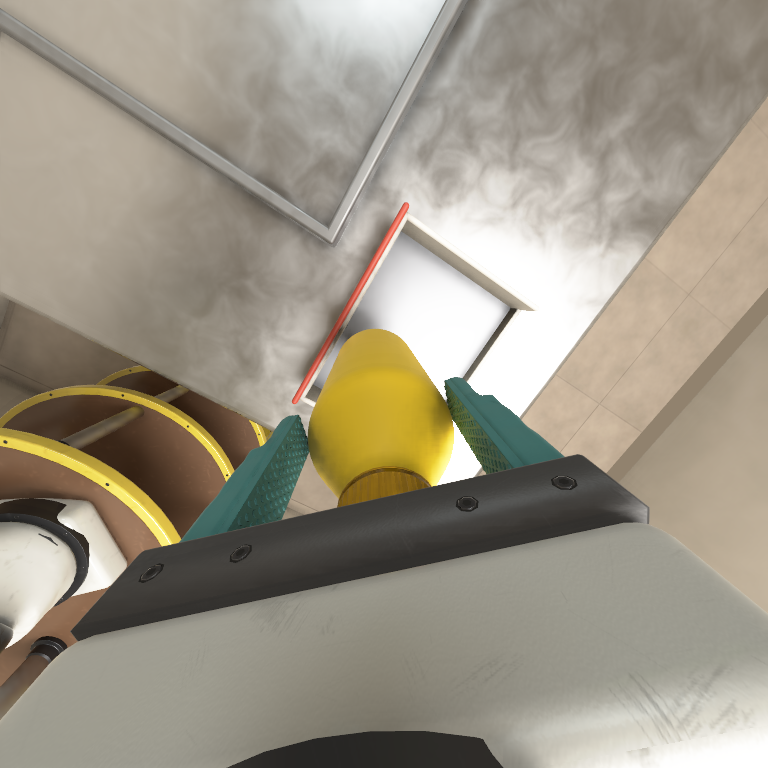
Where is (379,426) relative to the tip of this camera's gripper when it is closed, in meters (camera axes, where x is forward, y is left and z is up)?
(-0.043, -0.003, -0.001)

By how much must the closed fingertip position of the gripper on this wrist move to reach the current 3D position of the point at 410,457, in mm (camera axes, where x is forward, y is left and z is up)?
(-51, -17, -13)

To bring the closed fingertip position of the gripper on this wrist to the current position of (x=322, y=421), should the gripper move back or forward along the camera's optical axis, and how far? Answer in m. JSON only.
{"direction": "back", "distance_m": 0.022}

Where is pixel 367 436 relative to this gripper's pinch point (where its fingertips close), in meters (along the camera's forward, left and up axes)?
(-0.046, 0.002, -0.005)

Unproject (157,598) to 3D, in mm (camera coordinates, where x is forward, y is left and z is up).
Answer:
(60, 45, -42)

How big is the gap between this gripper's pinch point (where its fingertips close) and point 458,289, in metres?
0.344

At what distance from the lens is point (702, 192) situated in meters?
1.251

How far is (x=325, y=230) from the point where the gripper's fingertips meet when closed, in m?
0.328

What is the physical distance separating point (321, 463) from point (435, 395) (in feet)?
0.236

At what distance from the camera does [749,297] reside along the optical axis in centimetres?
138.5

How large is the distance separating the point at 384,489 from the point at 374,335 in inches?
7.87

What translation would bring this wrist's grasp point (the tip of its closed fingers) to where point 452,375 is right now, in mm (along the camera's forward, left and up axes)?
(315, -118, 33)

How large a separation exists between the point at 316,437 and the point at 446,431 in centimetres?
7.1

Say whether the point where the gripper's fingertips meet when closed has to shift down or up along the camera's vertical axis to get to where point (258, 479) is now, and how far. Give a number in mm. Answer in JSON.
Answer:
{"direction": "down", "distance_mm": 19}

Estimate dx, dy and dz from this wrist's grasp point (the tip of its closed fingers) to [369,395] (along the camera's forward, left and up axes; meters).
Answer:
(-0.029, 0.002, 0.013)

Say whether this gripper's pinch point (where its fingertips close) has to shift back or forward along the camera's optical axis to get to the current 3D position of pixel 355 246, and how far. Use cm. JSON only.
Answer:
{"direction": "forward", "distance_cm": 26.1}

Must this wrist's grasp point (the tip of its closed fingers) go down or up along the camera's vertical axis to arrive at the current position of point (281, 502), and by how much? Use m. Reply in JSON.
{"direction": "down", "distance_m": 0.033}

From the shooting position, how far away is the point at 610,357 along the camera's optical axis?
1.422m

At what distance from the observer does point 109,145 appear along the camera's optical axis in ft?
1.296

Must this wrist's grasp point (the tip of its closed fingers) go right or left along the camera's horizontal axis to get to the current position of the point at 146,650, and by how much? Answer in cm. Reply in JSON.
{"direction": "left", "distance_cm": 3.3}
